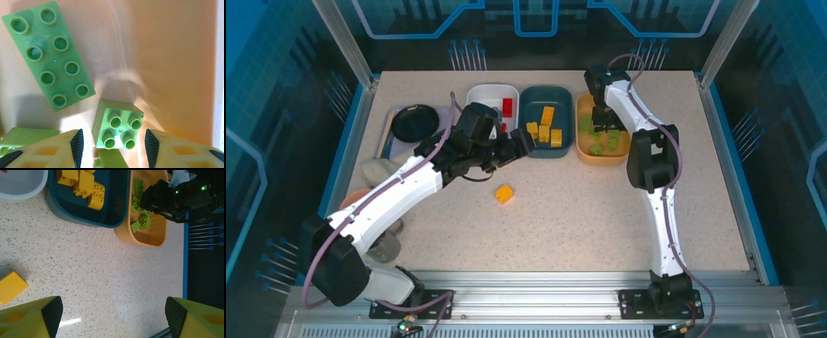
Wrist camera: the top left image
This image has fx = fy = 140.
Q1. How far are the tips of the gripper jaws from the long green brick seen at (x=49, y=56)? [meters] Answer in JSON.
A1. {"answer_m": 0.066}

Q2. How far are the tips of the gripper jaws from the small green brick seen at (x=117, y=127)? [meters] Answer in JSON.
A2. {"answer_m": 0.006}

